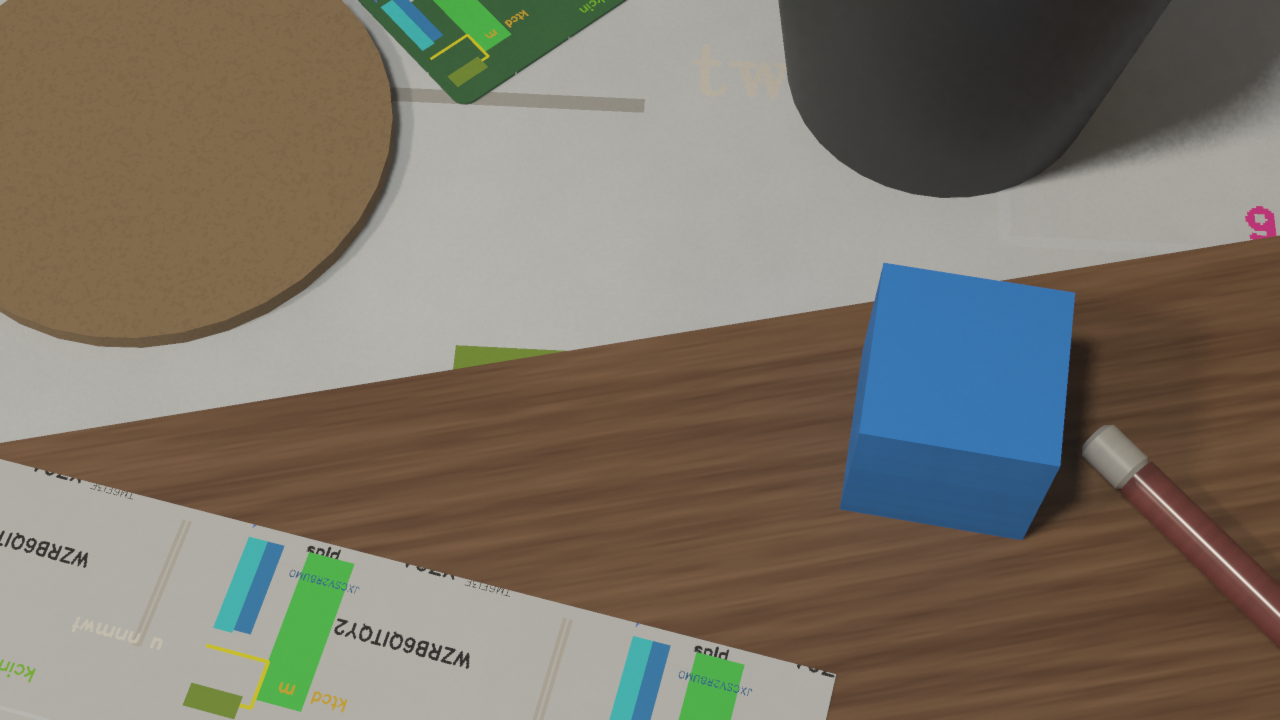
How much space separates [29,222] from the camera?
346mm

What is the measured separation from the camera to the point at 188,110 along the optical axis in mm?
358

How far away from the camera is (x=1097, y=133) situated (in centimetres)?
36.0

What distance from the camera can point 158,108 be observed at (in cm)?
35.8

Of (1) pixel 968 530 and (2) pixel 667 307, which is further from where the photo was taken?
(2) pixel 667 307

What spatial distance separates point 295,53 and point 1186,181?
0.180m

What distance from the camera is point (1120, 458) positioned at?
318 mm

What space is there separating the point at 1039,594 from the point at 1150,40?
0.126 meters

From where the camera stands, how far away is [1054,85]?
0.311 m

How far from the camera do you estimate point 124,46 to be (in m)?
0.365

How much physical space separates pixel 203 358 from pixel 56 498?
3.7cm

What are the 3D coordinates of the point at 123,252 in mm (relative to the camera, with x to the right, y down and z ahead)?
(-99, -21, 343)

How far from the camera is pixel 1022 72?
30.4 centimetres

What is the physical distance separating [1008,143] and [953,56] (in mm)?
36

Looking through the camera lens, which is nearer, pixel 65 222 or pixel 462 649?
pixel 462 649

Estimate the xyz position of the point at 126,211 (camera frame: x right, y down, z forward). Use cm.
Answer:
(-9.9, -2.9, 34.7)

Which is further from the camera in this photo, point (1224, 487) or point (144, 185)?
point (144, 185)

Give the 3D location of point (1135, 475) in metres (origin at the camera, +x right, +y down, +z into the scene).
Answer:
(0.087, 0.020, 0.317)

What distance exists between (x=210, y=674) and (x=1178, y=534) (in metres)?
0.170

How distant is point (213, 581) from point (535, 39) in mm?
130

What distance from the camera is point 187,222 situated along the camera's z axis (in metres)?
0.346
